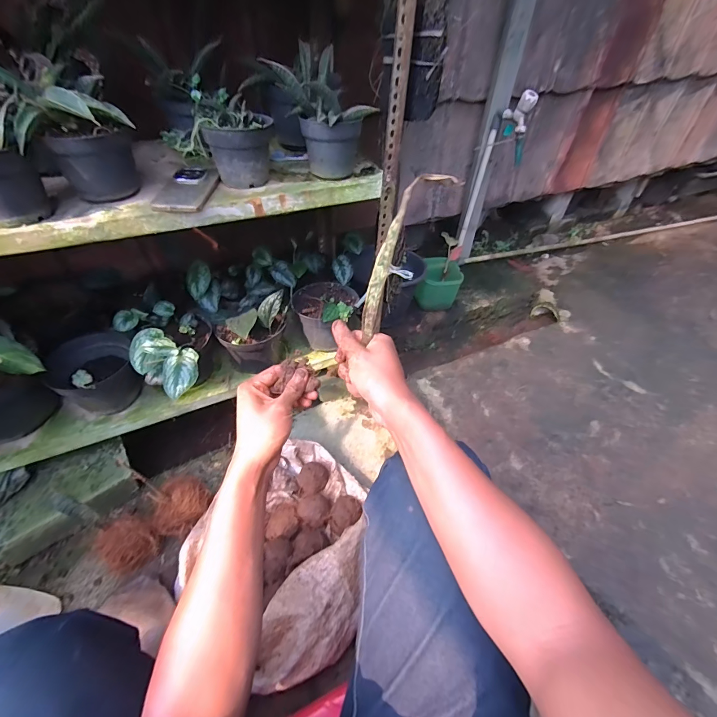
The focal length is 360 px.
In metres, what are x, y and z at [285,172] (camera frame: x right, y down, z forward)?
(-0.156, -0.397, 0.762)

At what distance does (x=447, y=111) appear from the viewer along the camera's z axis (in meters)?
1.191

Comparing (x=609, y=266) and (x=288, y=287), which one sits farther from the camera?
(x=609, y=266)

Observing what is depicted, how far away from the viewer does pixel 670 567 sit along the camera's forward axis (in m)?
0.811

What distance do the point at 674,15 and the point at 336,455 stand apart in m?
1.980

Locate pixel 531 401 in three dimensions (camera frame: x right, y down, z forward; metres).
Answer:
(0.542, 0.134, 1.115)

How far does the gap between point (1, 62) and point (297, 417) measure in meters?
0.868

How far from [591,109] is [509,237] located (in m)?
0.604

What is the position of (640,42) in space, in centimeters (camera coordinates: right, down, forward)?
(104.3, -117.1, 132.2)

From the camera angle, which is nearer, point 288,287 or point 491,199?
point 288,287

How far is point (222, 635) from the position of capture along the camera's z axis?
33.8cm

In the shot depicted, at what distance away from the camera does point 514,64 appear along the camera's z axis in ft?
3.577

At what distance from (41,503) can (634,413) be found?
1.565m

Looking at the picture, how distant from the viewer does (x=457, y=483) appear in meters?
0.349

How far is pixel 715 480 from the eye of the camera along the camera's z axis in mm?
963

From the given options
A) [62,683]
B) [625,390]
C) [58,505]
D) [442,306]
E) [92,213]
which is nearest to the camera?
[62,683]

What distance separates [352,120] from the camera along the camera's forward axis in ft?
2.112

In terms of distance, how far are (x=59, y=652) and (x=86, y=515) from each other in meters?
0.436

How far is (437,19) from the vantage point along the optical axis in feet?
1.832

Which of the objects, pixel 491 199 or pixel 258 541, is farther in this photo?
pixel 491 199

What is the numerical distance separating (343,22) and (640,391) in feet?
4.413

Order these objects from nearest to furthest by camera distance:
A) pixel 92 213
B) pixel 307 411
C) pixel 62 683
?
1. pixel 62 683
2. pixel 92 213
3. pixel 307 411

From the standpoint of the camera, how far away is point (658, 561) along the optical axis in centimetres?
81.9
